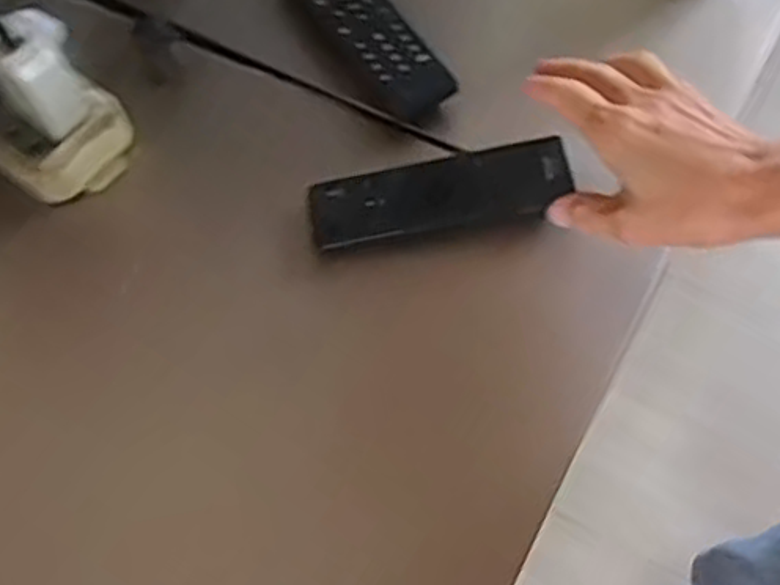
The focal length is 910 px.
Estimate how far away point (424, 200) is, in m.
0.511
